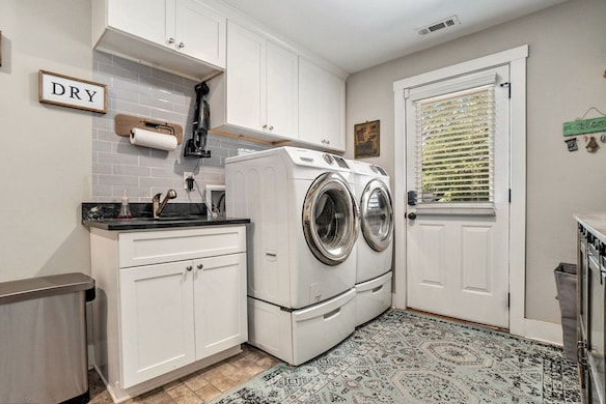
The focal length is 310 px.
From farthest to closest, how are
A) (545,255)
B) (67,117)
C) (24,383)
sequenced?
(545,255) > (67,117) > (24,383)

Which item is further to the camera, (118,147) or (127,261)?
(118,147)

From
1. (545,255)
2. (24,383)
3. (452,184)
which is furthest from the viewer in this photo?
(452,184)

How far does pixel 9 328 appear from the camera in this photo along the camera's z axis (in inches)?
56.3

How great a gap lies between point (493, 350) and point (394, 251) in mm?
1175

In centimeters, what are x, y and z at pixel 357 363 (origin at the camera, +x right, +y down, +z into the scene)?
(36, 106, 201)

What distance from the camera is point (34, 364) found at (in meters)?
1.49

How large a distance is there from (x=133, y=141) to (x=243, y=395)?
1756 millimetres

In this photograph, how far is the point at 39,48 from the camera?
6.08 feet

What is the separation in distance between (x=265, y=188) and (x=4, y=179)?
1.47 meters

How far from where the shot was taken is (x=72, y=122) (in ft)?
6.41

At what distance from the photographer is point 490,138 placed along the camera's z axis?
8.46ft

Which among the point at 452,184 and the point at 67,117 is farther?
the point at 452,184

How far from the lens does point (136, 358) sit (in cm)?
161

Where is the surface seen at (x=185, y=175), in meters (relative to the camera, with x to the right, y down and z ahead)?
(-0.94, -0.21, 2.46)

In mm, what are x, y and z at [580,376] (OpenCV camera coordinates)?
(1372, 864, 1506)

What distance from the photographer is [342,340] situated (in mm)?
2314

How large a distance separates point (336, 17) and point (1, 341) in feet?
9.44

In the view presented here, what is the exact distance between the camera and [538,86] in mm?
2377

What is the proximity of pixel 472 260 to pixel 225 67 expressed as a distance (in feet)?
8.53

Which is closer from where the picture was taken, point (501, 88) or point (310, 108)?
point (501, 88)

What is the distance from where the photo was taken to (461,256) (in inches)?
107

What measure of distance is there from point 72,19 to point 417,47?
2.74 metres
